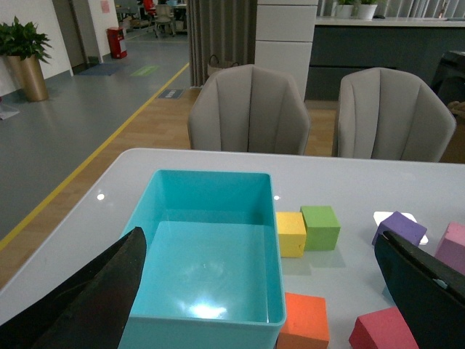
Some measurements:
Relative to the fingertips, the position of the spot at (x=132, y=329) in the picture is lower.
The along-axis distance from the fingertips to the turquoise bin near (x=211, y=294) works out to 23.9 cm.
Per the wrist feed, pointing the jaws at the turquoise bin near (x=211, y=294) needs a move down.
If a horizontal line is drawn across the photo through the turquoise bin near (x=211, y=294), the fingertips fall above it.
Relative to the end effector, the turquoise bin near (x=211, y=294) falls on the left.
